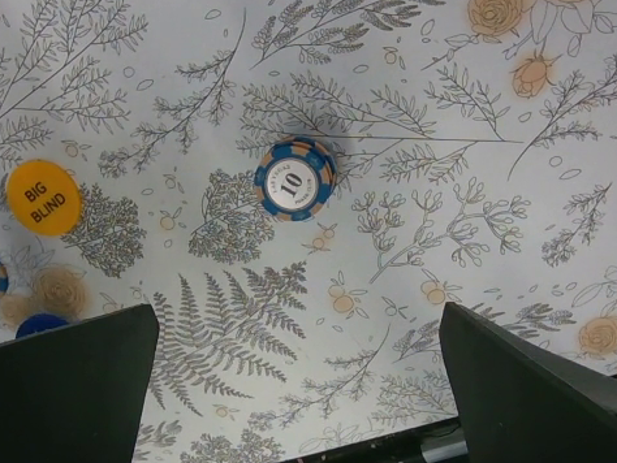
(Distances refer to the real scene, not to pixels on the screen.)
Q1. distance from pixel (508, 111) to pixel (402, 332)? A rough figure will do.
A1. Around 15 centimetres, point to point.

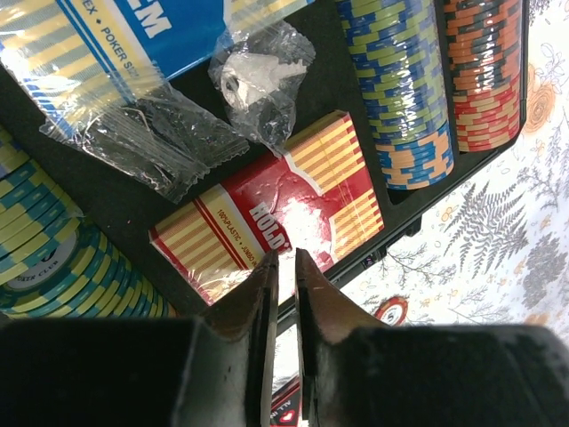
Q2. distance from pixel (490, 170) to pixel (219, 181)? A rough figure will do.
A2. Around 27 centimetres, point to point.

